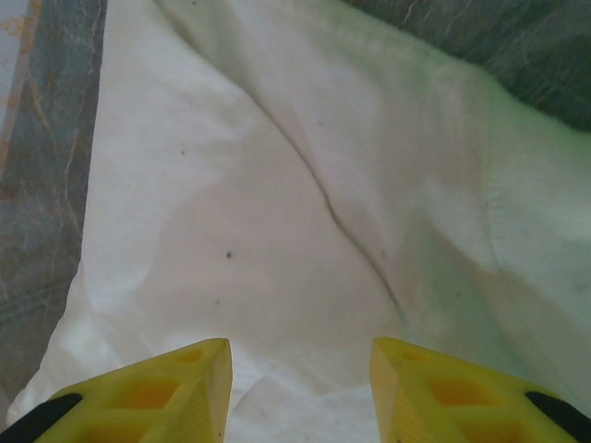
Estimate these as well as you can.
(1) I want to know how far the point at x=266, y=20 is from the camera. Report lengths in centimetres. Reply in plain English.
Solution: Estimated at 11.8 centimetres.
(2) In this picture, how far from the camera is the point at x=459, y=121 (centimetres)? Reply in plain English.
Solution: About 9.4 centimetres.
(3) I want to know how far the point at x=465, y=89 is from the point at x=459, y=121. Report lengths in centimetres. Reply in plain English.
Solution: Roughly 0.8 centimetres.
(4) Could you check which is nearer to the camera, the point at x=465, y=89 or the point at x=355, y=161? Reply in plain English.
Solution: I'd say the point at x=465, y=89.
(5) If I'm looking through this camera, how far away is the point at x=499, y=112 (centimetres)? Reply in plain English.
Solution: It's roughly 8.9 centimetres from the lens.
